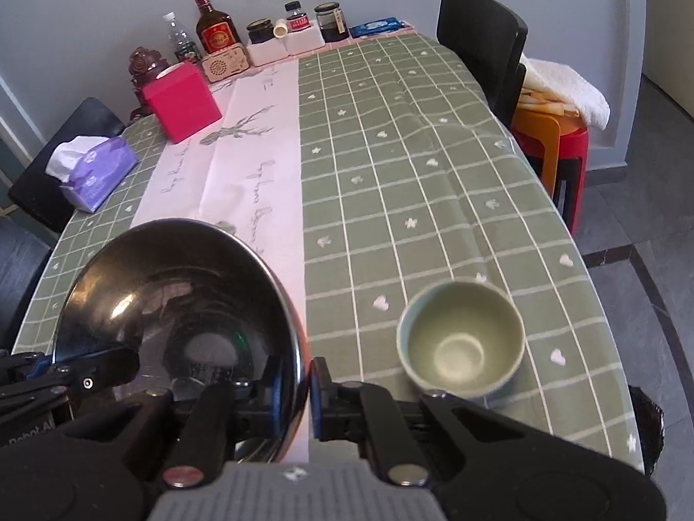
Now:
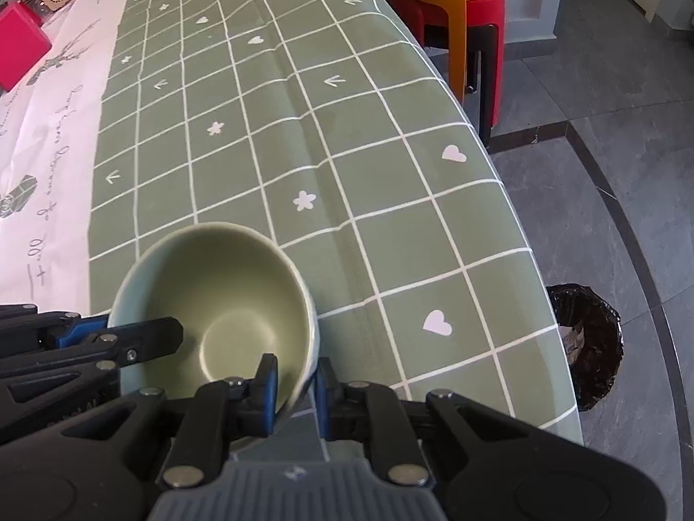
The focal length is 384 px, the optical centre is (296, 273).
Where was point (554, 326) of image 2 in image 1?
[621, 365]
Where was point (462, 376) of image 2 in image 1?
[571, 388]
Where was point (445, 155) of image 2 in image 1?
[561, 261]
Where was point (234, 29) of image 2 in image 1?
[412, 149]
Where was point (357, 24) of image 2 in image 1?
[504, 164]
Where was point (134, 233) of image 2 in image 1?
[350, 284]
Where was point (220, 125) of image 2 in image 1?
[414, 221]
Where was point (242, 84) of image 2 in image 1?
[427, 194]
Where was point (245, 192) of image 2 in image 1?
[438, 269]
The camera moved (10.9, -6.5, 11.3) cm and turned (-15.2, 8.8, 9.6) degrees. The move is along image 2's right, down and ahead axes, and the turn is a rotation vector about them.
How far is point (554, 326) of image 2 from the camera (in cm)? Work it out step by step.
Same point in image 1: (621, 365)
Lens distortion: too large to triangulate
Depth by eye ≈ 17.7 cm
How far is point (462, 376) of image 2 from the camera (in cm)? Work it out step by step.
Same point in image 1: (571, 388)
Lens distortion: too large to triangulate
Depth by eye ≈ 17.7 cm
